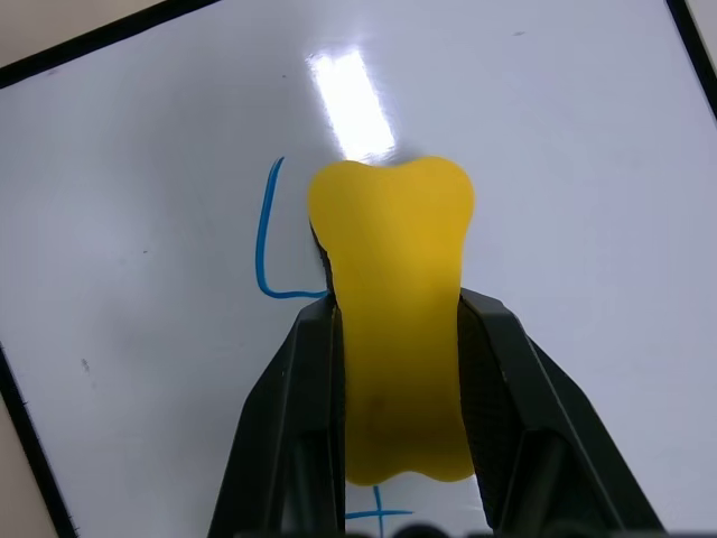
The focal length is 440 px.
Operator: What is the Euclidean distance between the point at x=448, y=22 and the yellow eraser located at x=392, y=281 in centimetres? Format: JSON
Robot: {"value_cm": 7.4}
Operator: How far into the scene is the point at x=239, y=170, counting from the camera in centimetres? Format: JSON
Robot: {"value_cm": 11.6}
Operator: Along the viewing direction, how far away is the yellow eraser located at x=392, y=281 in centimetres? Format: JSON
Robot: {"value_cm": 9.1}
Operator: From where this photo was taken, how far away is the curved stroke located at x=260, y=240 in centimetres? Format: JSON
Robot: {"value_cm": 11.7}
